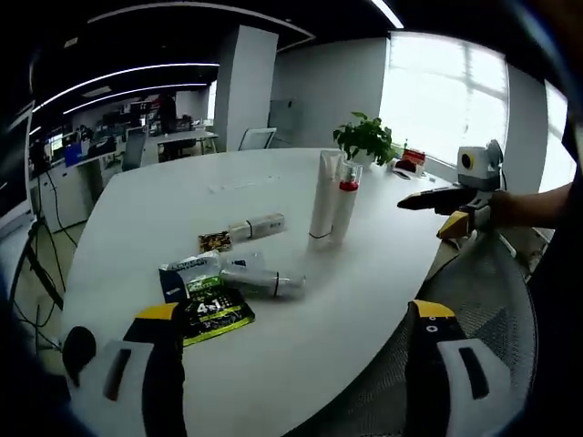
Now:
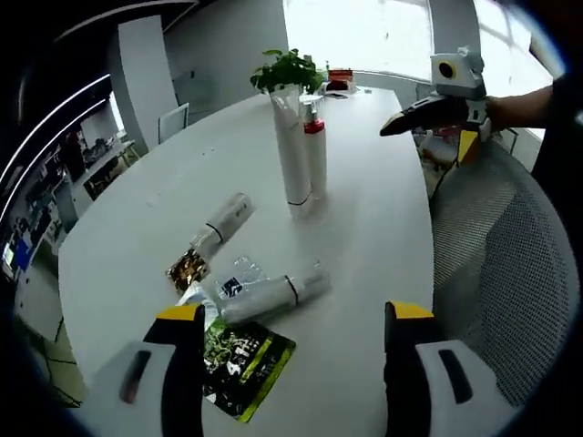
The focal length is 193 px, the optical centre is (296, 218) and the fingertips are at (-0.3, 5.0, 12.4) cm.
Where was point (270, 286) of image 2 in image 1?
[263, 273]
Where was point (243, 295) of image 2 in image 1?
[242, 268]
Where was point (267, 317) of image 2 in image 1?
[249, 292]
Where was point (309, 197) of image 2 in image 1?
[326, 236]
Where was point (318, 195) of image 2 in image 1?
[335, 239]
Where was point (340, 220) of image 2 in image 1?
[341, 263]
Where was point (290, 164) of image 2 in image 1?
[319, 204]
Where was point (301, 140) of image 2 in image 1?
[333, 192]
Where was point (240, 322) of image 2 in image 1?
[229, 282]
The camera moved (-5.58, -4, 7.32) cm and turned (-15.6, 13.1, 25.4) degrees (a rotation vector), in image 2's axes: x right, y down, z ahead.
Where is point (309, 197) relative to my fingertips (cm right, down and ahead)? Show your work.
Match in image 1: (326, 236)
Lens distortion: small
Corrected for the turn = (326, 236) rotated by (15.6, -13.1, -25.4) degrees = (276, 180)
Disparity in x = 276 - 309 = -33 px
Pixels from centre = 276 - 296 = -20 px
Depth = (focal length * move right - pixels from centre * move ahead) / disparity = (193 * (-5.58) - (-20) * 7.32) / (-33) = (-1076.94 - (-146.4)) / (-33) = -930.54 / (-33) = 28.2 cm
Right of the camera = (x - centre x) * depth / focal length = (309 - 296) * 28.2 / 193 = 1.9 cm
Down from the camera = (y - centre y) * depth / focal length = (197 - 218) * 28.2 / 193 = -3.1 cm
Offset = (right, down, depth) - fingertips = (1.9, -3.1, 28.2) - (-0.3, 5.0, 12.4) = (2.2, -8.1, 15.8) cm
Would closing now pinch that exact spot? no
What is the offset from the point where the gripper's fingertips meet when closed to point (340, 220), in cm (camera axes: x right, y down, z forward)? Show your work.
Match in image 1: (341, 263)
Lens distortion: small
Corrected for the turn = (341, 263) rotated by (15.6, -13.1, -25.4) degrees = (300, 198)
Disparity in x = 300 - 340 = -40 px
Pixels from centre = 300 - 296 = 4 px
Depth = (focal length * move right - pixels from centre * move ahead) / disparity = (193 * (-5.58) - 4 * 7.32) / (-40) = (-1076.94 - 29.28) / (-40) = -1106.22 / (-40) = 27.7 cm
Right of the camera ~ 6.5 cm
Down from the camera ~ 0.4 cm
Offset = (right, down, depth) - fingertips = (6.5, 0.4, 27.7) - (-0.3, 5.0, 12.4) = (6.8, -4.6, 15.3) cm
Would closing now pinch that exact spot? no
